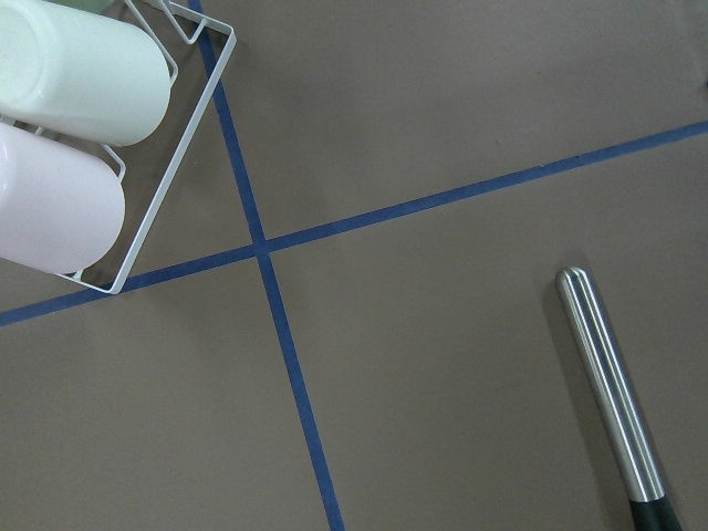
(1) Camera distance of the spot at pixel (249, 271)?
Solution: 39.4 cm
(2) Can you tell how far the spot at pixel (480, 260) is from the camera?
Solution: 40.5 cm
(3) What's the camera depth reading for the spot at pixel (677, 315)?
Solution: 40.7 cm
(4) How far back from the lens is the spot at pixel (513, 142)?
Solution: 42.0 cm
